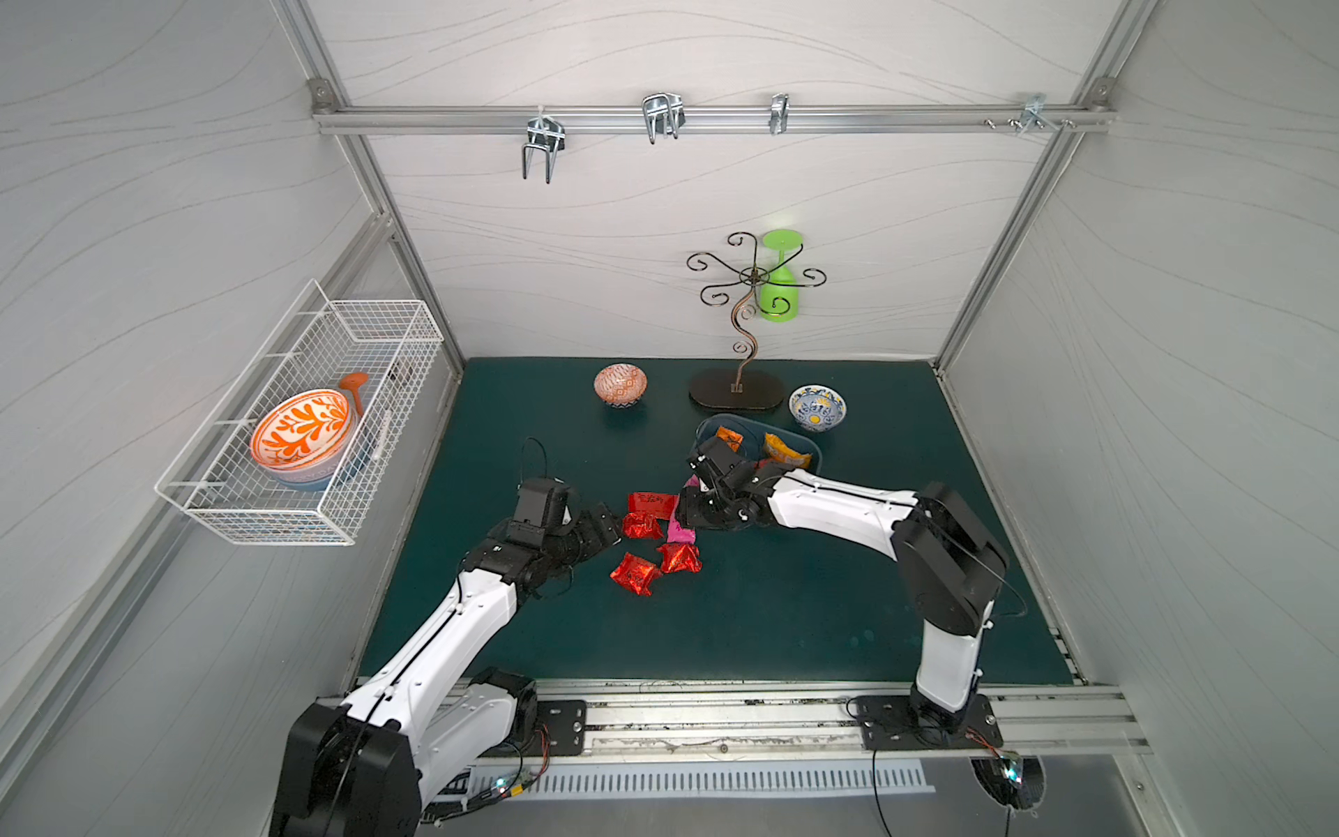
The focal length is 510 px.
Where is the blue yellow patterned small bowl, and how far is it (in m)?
(821, 408), 1.135 m
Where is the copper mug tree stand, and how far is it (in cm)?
(736, 389), 117.1 cm
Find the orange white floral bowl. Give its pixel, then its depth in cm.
(303, 438), 65.3 cm
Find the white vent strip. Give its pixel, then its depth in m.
(542, 780), 0.716 m
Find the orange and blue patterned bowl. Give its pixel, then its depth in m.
(620, 384), 1.177 m
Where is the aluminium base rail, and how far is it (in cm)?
(717, 717), 76.2 cm
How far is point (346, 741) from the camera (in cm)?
43.2
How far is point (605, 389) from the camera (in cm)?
116.8
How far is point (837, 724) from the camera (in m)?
0.769
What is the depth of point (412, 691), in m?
0.441
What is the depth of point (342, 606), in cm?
84.1
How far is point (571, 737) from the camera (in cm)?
74.2
